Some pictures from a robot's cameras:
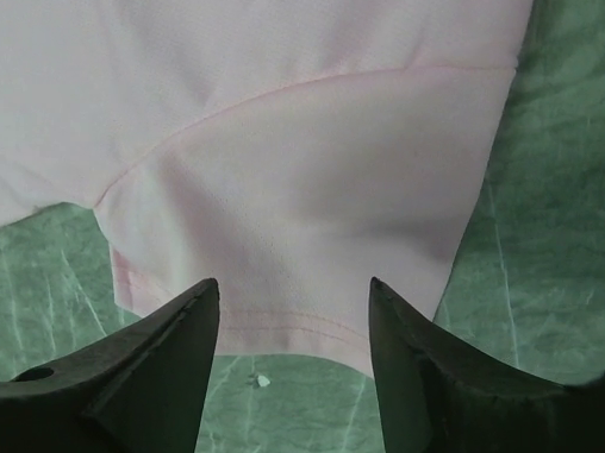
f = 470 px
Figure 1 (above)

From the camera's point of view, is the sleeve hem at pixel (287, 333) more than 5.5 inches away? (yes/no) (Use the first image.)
yes
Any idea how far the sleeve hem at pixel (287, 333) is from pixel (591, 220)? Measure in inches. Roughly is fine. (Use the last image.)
approximately 5 inches
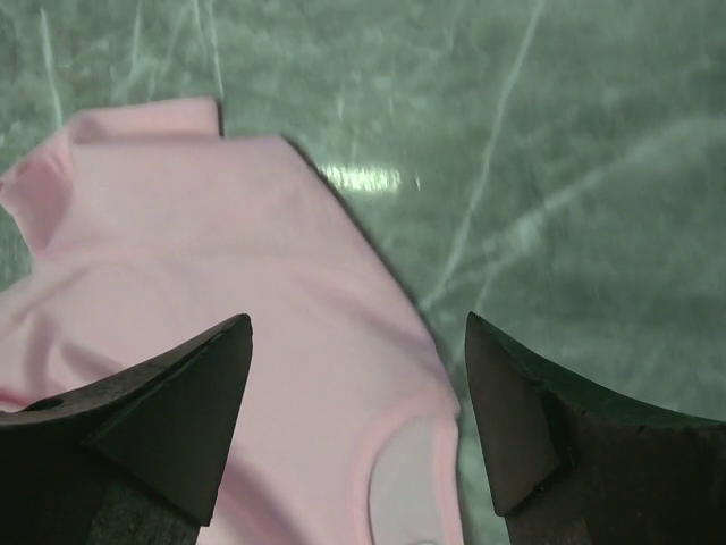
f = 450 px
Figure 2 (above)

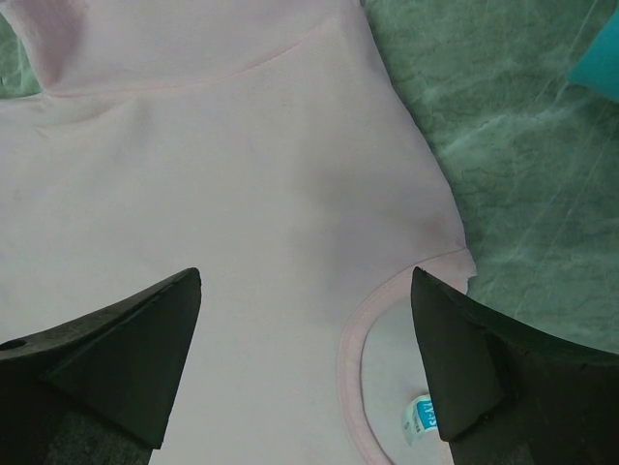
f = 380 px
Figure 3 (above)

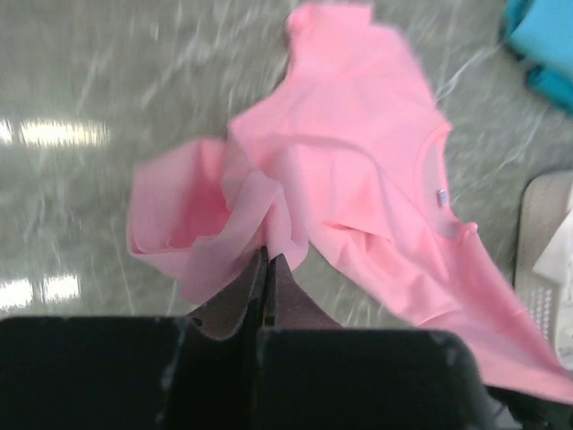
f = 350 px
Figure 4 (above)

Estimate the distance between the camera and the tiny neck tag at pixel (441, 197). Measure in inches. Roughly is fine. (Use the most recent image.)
approximately 19 inches
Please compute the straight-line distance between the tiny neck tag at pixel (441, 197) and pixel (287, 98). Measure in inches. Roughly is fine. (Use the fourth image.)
approximately 10 inches
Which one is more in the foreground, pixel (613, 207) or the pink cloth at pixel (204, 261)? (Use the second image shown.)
pixel (613, 207)
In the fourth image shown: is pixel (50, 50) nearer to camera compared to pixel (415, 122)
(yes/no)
yes
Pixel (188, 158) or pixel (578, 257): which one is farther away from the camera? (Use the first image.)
pixel (188, 158)
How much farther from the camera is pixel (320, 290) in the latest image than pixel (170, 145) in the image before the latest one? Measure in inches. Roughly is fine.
8 inches
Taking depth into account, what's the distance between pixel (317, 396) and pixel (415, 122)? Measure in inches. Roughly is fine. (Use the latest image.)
approximately 19 inches
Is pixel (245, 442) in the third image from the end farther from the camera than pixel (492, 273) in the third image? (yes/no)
yes
